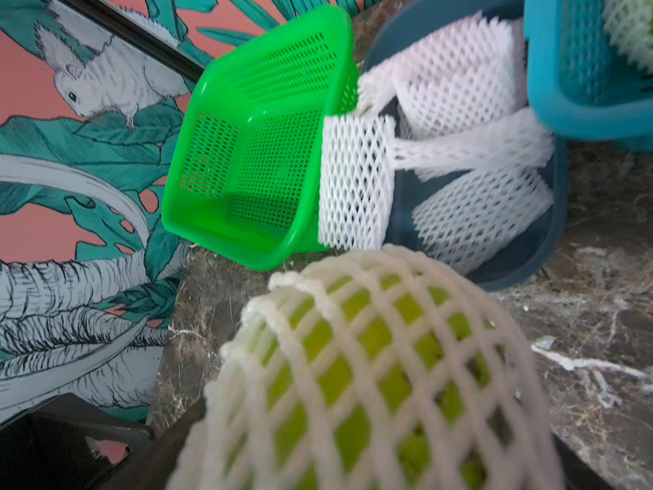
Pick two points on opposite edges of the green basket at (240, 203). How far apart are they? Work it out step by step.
Real size ≈ 25.9 cm
Edges: (235, 261), (287, 23)
Size in the image = √((287 - 235)² + (261 - 23)²) = 244 px
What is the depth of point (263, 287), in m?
0.434
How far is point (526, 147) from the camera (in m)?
0.178
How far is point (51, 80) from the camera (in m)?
0.503
